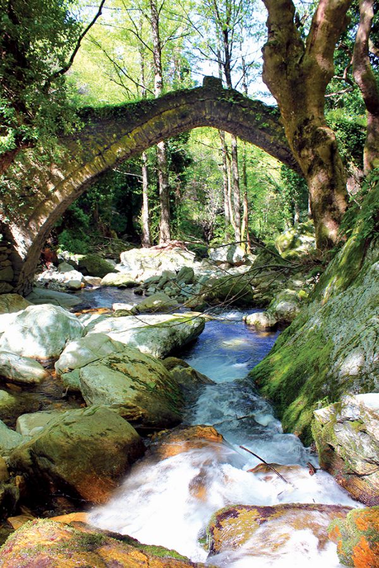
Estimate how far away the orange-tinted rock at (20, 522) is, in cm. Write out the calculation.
Opposite edges: (13, 530), (33, 517)
True size ≈ 15.2 cm
Size in the image = sqrt((33 - 13)^2 + (530 - 517)^2) = 24 px
Focal length ≈ 340 px
Distance from the camera = focal length * true size / size in the image = 340 * 15.2 / 24 = 215.3 cm
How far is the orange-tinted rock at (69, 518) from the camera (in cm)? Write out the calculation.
Opposite edges: (49, 518), (88, 517)
True size ≈ 25.6 cm
Size in the image = sqrt((88 - 49)^2 + (518 - 517)^2) = 39 px
Distance from the camera = focal length * true size / size in the image = 340 * 25.6 / 39 = 223.2 cm
